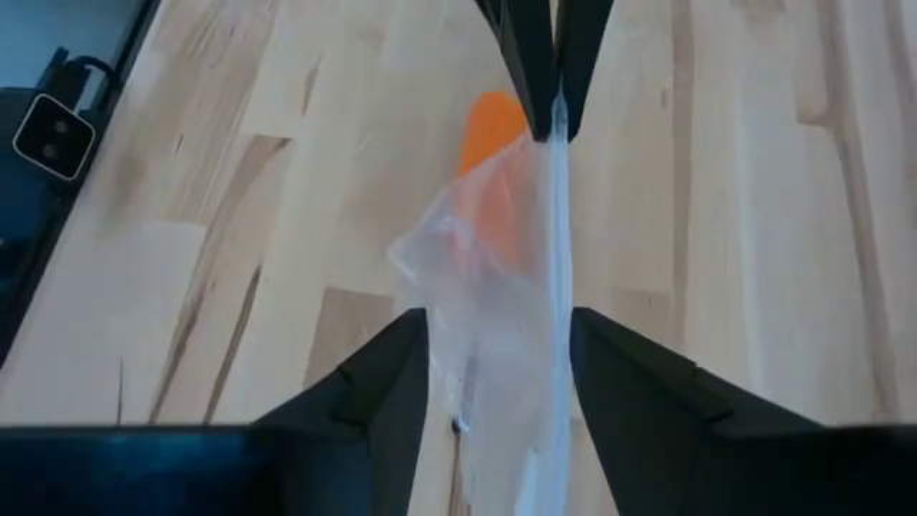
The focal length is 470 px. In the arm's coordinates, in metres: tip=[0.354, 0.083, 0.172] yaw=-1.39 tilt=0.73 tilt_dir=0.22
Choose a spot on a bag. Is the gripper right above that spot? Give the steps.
Bag: at (489, 244)
Where the gripper would land: (486, 394)
Offset right in the image ≈ 0.002 m
Offset up in the image ≈ 0.083 m
Image right, in the arm's axes = (cos(yaw), sin(yaw)) = (cos(-1.39), sin(-1.39)) = (0.180, -0.984)
Image up, in the arm's axes = (-sin(yaw), cos(yaw)) = (0.984, 0.180)
Move = offset right × image right + offset up × image up = 0.002 × (0.180, -0.984) + 0.083 × (0.984, 0.180) = (0.082, 0.013) m
New position = tip + move = (0.354, 0.083) + (0.082, 0.013) = (0.436, 0.096) m
Distance to move = √(0.082² + 0.013²) = 0.083 m
Lined up (within 0.02 m)? 0.083 ≥ 0.02, so no
